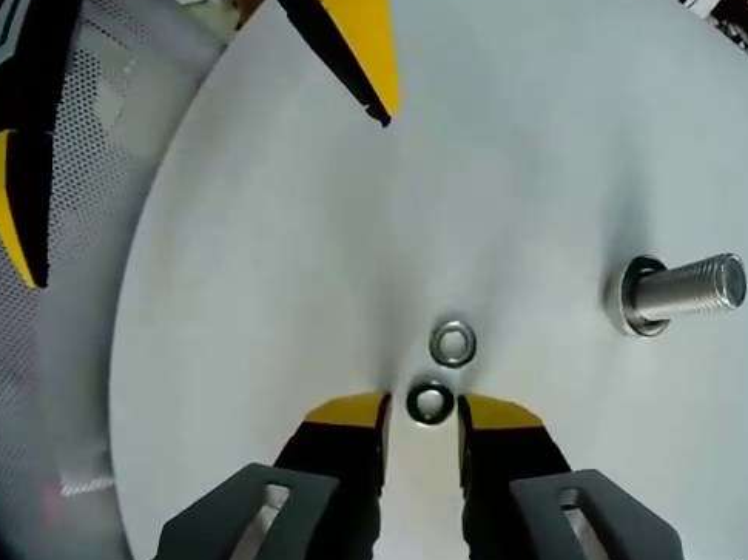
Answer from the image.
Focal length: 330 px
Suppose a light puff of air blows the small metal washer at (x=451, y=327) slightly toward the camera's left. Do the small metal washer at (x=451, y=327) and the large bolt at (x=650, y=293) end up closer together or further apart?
further apart
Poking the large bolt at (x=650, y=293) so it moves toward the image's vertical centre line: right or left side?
right
